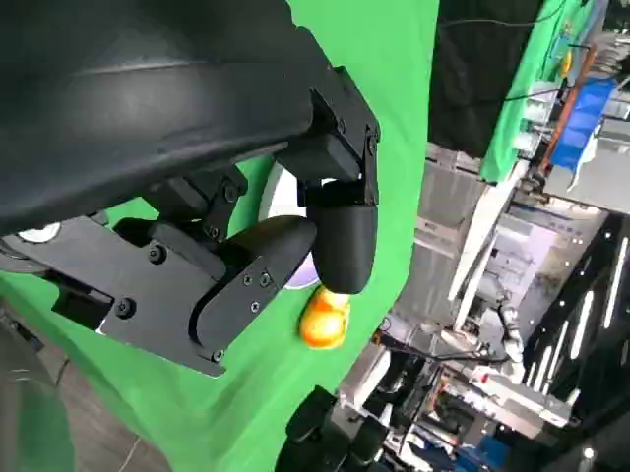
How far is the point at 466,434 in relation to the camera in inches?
113.27

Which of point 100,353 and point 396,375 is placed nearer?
point 100,353

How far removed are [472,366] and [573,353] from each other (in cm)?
270.7

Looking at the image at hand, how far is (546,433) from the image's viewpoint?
4241mm

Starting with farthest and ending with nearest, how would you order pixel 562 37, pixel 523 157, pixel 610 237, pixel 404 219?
pixel 610 237, pixel 523 157, pixel 562 37, pixel 404 219

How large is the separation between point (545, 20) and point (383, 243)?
2.051 feet

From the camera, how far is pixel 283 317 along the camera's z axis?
47.7 cm

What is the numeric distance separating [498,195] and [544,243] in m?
4.542

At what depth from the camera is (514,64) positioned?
911 millimetres

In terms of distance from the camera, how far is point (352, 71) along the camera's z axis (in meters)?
0.394

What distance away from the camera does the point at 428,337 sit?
8.823 feet

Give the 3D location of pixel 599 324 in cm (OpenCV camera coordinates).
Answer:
(311.6, 98.1, 427.1)

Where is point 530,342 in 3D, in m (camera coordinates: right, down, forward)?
(2.861, 1.444, 5.251)

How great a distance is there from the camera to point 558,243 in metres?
5.283

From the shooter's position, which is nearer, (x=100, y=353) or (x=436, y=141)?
(x=100, y=353)

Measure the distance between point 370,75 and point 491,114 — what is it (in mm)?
733

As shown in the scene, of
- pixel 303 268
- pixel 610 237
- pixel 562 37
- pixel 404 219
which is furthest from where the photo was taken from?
pixel 610 237

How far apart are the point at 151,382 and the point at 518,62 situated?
0.998 metres

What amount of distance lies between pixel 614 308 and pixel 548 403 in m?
2.530

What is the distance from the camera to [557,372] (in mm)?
4574

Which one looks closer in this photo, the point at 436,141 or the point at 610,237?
the point at 436,141

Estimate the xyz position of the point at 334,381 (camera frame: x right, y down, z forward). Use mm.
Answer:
(27, 277, 745)

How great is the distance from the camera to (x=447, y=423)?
9.696ft
